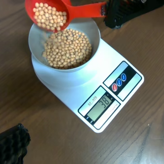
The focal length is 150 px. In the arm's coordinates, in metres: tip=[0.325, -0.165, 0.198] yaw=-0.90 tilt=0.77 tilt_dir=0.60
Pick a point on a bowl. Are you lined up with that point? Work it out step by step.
Bowl: pixel (93, 37)
Going straight down, the gripper lands at: (90, 130)
Error right in the image ≈ 0.001 m
Error up in the image ≈ 0.169 m
Image right, in the arm's axes = (cos(yaw), sin(yaw)) = (cos(-0.90), sin(-0.90)) = (0.622, -0.783)
Image up, in the arm's axes = (-sin(yaw), cos(yaw)) = (0.783, 0.622)
Move = error right × image right + error up × image up = 0.001 × (0.622, -0.783) + 0.169 × (0.783, 0.622) = (0.133, 0.104) m
Goal = tip + move = (0.325, -0.165) + (0.133, 0.104) = (0.458, -0.061) m
Length of the move = √(0.133² + 0.104²) = 0.169 m
Lined up (within 0.02 m)? 0.169 ≥ 0.02, so no
